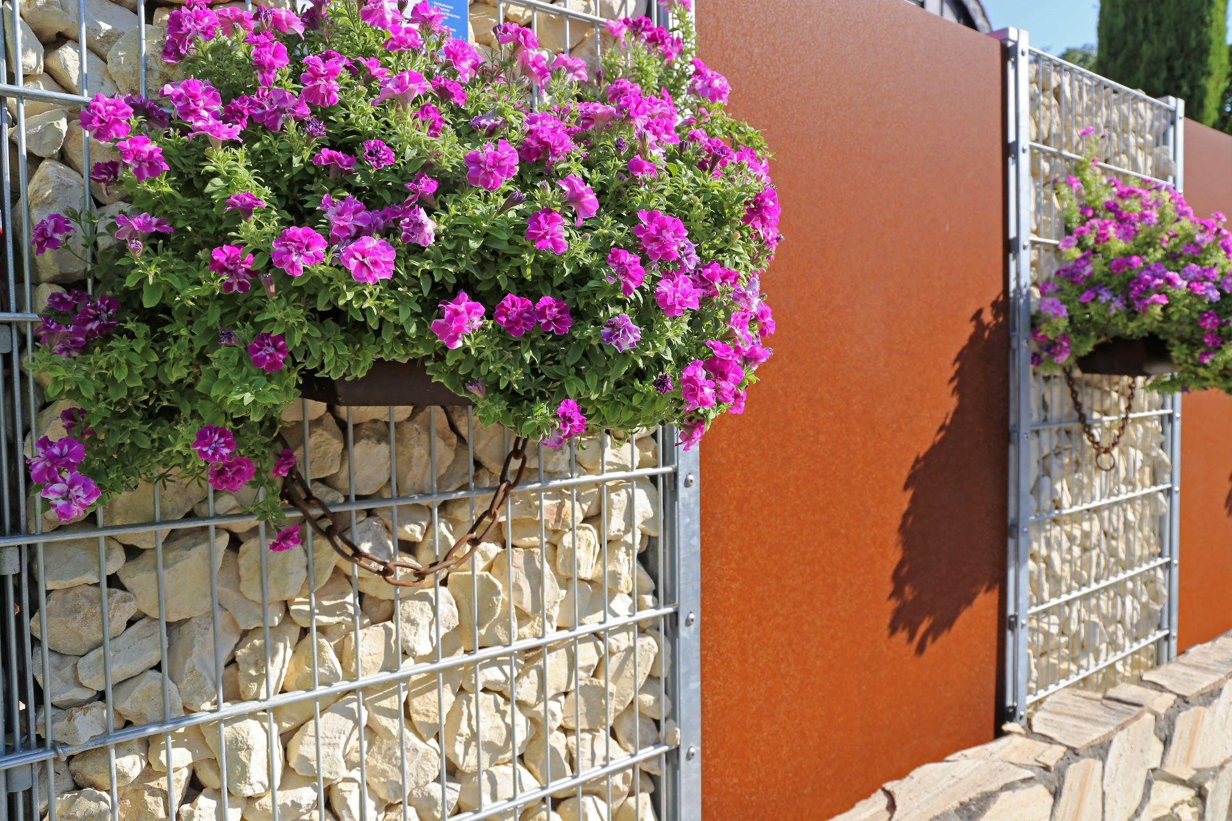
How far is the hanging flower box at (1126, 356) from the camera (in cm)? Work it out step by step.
Opposite edges: (1077, 362), (1170, 354)
True size ≈ 34.3 cm
Apparent size = √((1170 - 1077)² + (362 - 354)²) = 93 px
Focal length ≈ 940 px
Depth = focal length × true size / apparent size = 940 × 34.3 / 93 = 346.7 cm
